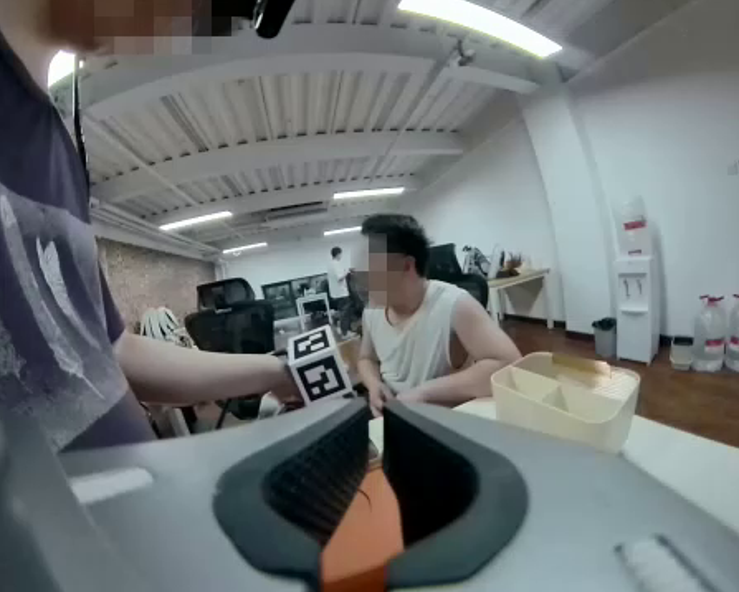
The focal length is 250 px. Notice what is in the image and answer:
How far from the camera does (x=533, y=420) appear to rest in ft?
1.00

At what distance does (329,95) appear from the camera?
6.382 feet

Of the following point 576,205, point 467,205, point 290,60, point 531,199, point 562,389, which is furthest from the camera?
point 467,205

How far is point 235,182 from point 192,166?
31.31 inches

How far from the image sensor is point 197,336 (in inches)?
48.77

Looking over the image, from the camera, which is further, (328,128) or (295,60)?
(328,128)

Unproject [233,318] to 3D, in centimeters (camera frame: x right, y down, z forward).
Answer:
(-72.9, 12.4, 126.5)

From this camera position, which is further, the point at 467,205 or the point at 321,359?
the point at 467,205

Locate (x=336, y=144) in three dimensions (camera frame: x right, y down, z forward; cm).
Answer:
(-40.3, -175.6, 261.9)

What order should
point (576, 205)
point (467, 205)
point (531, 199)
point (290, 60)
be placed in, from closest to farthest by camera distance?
point (290, 60)
point (576, 205)
point (531, 199)
point (467, 205)

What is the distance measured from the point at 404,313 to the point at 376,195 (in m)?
3.82

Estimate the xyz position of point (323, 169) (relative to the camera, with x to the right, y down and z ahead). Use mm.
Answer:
(-685, -1816, 3333)

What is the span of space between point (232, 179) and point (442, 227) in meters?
3.19

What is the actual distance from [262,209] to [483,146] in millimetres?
3300

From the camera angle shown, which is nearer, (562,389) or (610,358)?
(562,389)

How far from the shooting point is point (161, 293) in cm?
370.8

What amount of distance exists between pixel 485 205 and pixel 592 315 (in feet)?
5.89

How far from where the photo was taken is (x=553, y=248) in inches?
82.25

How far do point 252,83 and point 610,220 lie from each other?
10.547ft

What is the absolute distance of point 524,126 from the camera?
1971mm

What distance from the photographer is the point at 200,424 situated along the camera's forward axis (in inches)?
74.75

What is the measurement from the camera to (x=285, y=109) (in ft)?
6.67

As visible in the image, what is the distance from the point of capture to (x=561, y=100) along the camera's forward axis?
4.747ft
